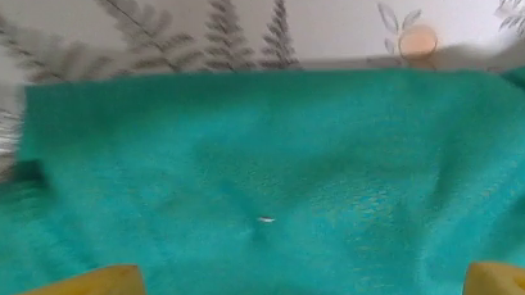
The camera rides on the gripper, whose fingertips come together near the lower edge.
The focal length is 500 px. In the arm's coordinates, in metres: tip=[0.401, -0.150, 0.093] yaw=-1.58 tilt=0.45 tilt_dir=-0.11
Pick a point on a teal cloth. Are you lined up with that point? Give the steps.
Teal cloth: at (304, 216)
Going straight down, the gripper lands at: (294, 213)
Error right in the image ≈ 0.003 m
Error up in the image ≈ -0.001 m
Image right, in the arm's axes = (cos(yaw), sin(yaw)) = (cos(-1.58), sin(-1.58)) = (-0.009, -1.000)
Image up, in the arm's axes = (-sin(yaw), cos(yaw)) = (1.000, -0.009)
Move = error right × image right + error up × image up = 0.003 × (-0.009, -1.000) + (-0.001) × (1.000, -0.009) = (-0.001, -0.003) m
New position = tip + move = (0.401, -0.150) + (-0.001, -0.003) = (0.400, -0.153) m
Length of the move = √((-0.001)² + (-0.003)²) = 0.003 m
Lined up (within 0.02 m)? 0.003 < 0.02, so yes
